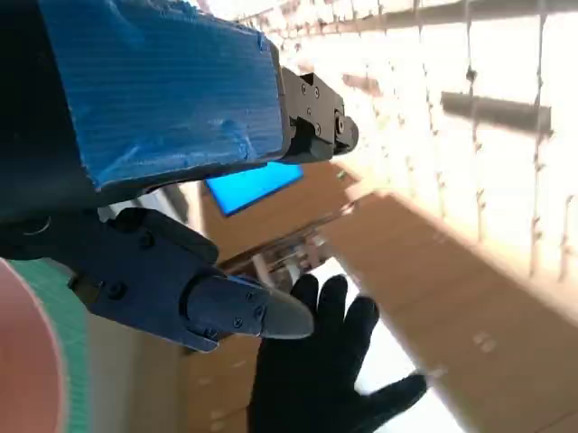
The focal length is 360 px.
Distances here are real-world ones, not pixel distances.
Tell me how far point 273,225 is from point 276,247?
11.16 inches

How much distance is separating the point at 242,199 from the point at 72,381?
98.0 cm

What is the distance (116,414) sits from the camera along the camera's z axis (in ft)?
5.51

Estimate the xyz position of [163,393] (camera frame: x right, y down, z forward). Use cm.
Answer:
(-78.7, 111.3, 223.2)

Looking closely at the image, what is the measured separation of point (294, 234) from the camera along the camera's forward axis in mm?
3817

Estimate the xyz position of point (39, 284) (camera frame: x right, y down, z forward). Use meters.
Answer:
(-0.317, 0.084, 0.447)

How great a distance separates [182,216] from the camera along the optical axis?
121.7 centimetres

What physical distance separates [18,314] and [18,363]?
3.7 centimetres

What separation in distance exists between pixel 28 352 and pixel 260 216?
3.69 meters

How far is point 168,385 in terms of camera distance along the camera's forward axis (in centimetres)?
233.8

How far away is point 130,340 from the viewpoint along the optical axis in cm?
211.4

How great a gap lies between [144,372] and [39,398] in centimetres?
211.8

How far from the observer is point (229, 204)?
1354 mm

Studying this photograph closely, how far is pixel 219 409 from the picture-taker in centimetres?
223.6

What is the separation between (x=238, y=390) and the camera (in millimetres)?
2296

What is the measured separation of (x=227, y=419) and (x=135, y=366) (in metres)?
0.64

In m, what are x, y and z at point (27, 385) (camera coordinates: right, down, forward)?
(-0.199, 0.128, 0.268)

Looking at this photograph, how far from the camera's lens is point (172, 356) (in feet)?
8.64
